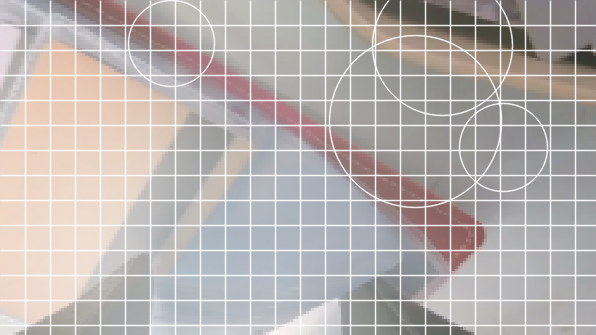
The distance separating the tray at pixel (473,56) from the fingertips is 78 millimeters.
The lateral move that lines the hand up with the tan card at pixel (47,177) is 49 millimeters left.
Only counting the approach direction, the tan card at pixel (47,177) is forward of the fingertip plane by 12 millimeters.
